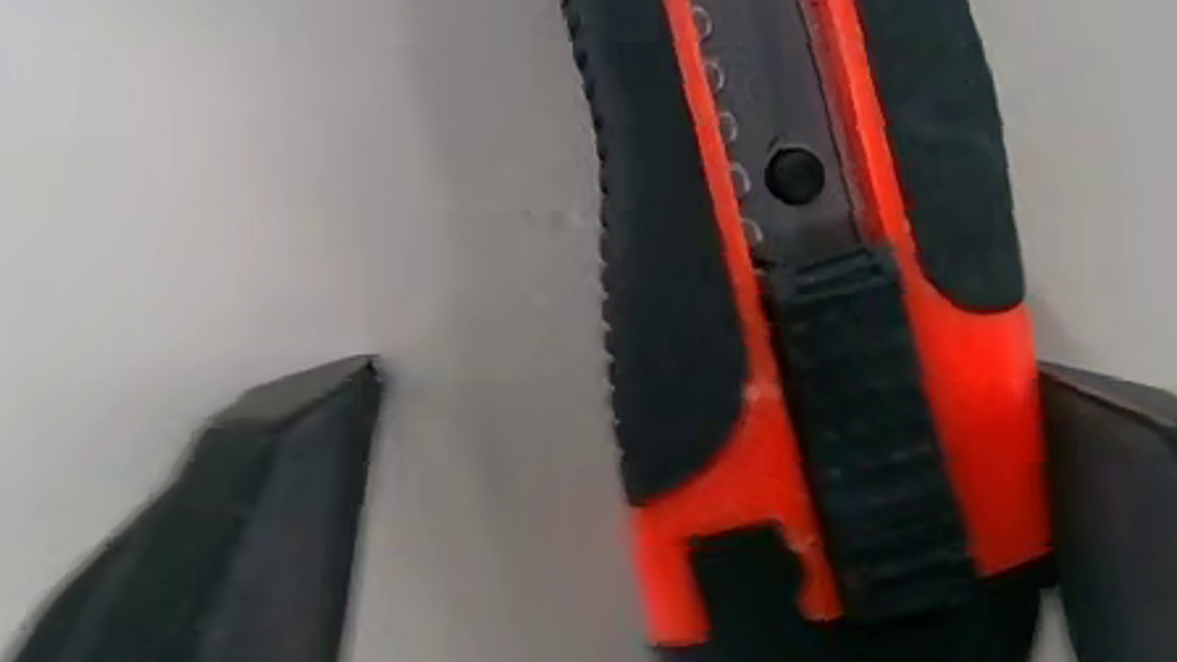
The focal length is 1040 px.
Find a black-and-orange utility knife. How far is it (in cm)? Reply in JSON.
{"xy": [821, 350], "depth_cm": 8.9}
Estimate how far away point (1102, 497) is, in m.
0.084
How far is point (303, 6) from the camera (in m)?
0.102
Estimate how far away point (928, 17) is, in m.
0.091
